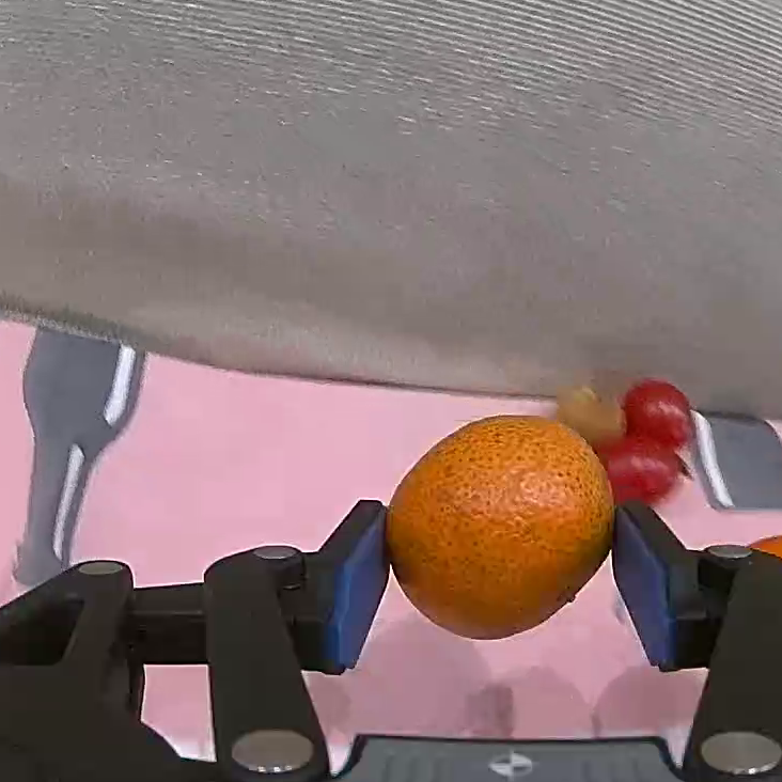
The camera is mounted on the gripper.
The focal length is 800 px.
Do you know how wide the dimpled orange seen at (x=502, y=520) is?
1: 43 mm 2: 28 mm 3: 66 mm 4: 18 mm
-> 1
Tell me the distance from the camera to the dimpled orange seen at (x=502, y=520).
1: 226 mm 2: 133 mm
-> 2
